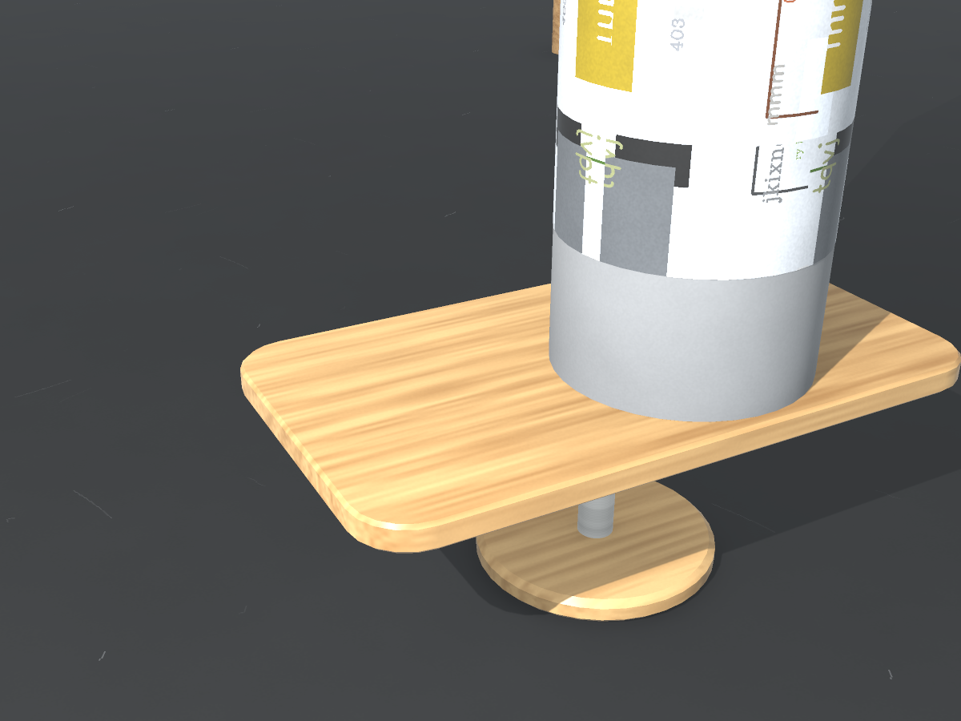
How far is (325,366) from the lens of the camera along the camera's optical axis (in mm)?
330

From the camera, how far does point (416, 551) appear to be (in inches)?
10.34

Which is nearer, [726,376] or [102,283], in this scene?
[726,376]

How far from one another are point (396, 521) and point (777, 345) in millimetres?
109

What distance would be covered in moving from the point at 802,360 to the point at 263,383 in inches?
5.75

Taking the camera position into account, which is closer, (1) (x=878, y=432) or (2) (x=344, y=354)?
(2) (x=344, y=354)

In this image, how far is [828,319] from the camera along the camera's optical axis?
0.360 metres

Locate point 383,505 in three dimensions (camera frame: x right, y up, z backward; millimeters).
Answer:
(-22, -33, -267)

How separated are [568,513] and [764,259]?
122 millimetres

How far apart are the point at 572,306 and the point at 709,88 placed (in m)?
0.071

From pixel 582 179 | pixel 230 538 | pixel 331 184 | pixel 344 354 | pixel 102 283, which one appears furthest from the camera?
pixel 331 184

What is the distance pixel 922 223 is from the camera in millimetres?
641

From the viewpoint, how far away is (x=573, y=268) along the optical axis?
0.305 metres

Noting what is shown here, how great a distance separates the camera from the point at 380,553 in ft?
1.199

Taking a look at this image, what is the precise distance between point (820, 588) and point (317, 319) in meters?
0.262

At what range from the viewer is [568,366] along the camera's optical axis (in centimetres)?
31.8

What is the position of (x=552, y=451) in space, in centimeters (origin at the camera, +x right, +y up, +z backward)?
(1.8, -2.3, -28.9)

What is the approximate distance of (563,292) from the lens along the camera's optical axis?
12.31 inches

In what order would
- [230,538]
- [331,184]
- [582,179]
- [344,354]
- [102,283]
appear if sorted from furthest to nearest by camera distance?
1. [331,184]
2. [102,283]
3. [230,538]
4. [344,354]
5. [582,179]

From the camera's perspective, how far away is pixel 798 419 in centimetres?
30.7

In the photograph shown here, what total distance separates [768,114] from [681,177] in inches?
0.95

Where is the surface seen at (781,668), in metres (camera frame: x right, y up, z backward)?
(0.083, -0.085, -0.319)
